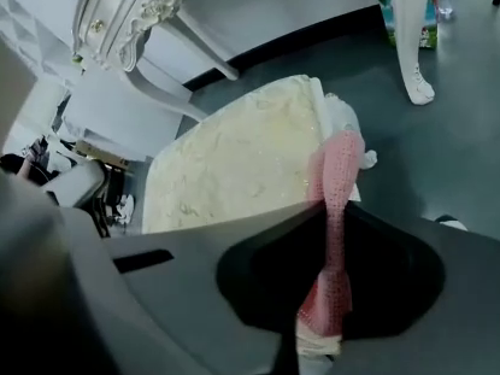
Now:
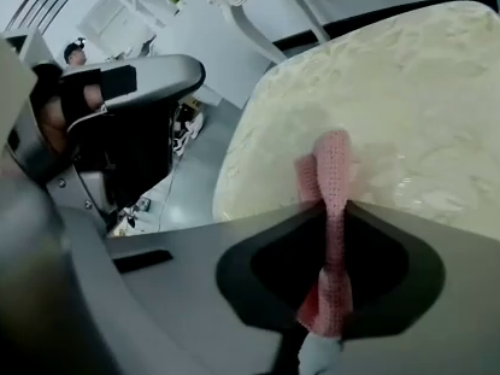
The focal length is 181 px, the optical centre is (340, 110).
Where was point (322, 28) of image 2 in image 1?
[226, 64]
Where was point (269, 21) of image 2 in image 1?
[175, 63]
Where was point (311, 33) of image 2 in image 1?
[217, 70]
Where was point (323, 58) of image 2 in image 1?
[180, 158]
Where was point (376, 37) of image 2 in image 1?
[208, 139]
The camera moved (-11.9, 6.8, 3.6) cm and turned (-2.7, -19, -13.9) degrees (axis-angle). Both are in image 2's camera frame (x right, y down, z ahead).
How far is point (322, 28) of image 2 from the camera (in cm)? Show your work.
Match in image 1: (226, 64)
Lens distortion: too large to triangulate
Depth by eye ≈ 99.4 cm
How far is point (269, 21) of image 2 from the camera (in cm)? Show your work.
Match in image 1: (175, 63)
Lens distortion: too large to triangulate
Depth by eye ≈ 115.7 cm
